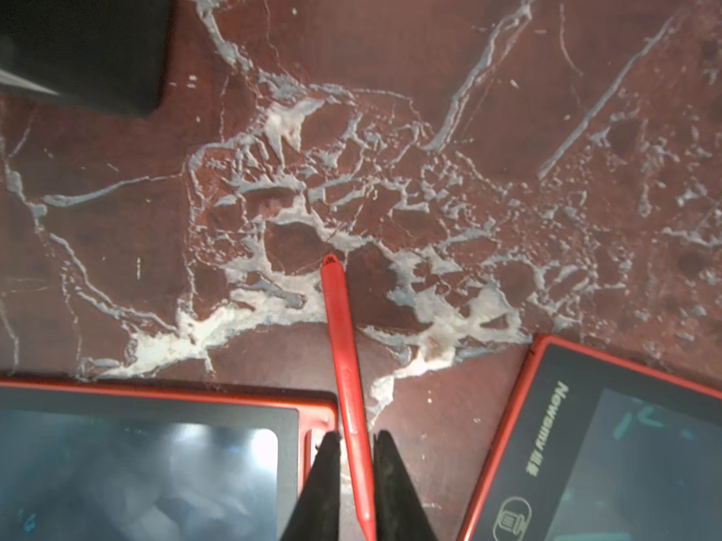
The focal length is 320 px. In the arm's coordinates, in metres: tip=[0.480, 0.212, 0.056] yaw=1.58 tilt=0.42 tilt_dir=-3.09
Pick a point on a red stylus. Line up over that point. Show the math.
Red stylus: pixel (340, 330)
Going straight down, the gripper lands at: (358, 397)
Offset right in the picture ≈ -0.007 m
Offset up in the picture ≈ 0.025 m
Picture right, in the arm's axes = (cos(yaw), sin(yaw)) = (cos(1.58), sin(1.58)) = (-0.009, 1.000)
Picture up, in the arm's axes = (-sin(yaw), cos(yaw)) = (-1.000, -0.009)
Move = offset right × picture right + offset up × picture up = -0.007 × (-0.009, 1.000) + 0.025 × (-1.000, -0.009) = (-0.025, -0.007) m
New position = tip + move = (0.480, 0.212) + (-0.025, -0.007) = (0.455, 0.205) m
Length of the move = √((-0.025)² + (-0.007)²) = 0.026 m
Lined up already (within 0.02 m)? 0.026 ≥ 0.02, so no
